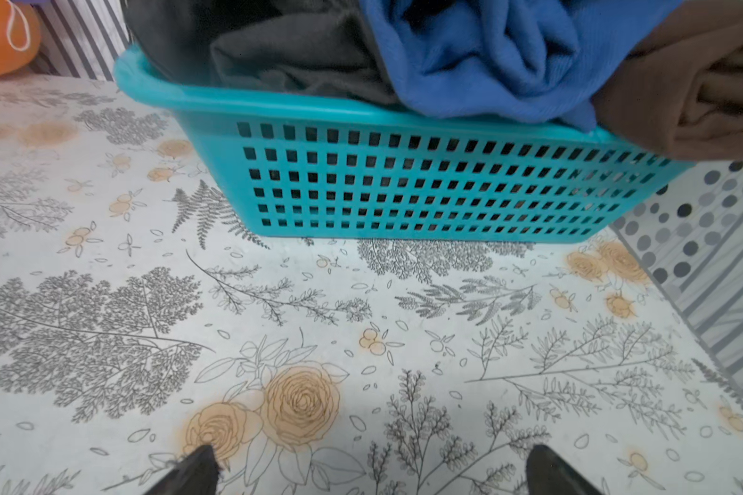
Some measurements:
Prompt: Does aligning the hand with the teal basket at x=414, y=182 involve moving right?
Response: Yes.

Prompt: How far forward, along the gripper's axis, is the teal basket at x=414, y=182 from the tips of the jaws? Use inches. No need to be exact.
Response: 5

